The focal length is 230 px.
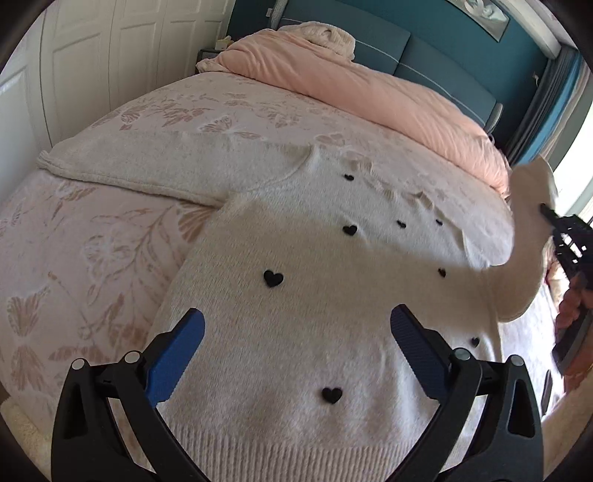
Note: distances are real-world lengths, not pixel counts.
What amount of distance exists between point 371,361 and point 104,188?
0.39 m

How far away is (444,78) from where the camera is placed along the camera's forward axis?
1.10 meters

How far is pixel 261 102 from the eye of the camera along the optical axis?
0.54m

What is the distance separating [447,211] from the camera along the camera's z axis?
19.27 inches

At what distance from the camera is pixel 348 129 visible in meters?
0.59

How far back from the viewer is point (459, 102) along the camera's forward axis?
3.852ft

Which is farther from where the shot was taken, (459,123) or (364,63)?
(364,63)

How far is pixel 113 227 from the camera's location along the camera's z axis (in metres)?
0.20

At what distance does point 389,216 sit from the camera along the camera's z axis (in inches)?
14.36

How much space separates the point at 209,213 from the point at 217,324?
0.14 metres

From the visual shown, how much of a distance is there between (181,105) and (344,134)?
42.6 cm

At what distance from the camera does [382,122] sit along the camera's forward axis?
755 mm

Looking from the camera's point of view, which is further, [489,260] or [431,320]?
[489,260]

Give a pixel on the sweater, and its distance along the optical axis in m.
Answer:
(296, 296), 0.224 m

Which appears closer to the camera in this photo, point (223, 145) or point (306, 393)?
point (306, 393)

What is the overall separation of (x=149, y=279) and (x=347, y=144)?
1.679 ft

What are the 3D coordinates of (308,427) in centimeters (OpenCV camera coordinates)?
(1.1, 15.6, 14.4)

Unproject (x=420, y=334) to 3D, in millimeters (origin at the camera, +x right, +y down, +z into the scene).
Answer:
(50, 38, 77)
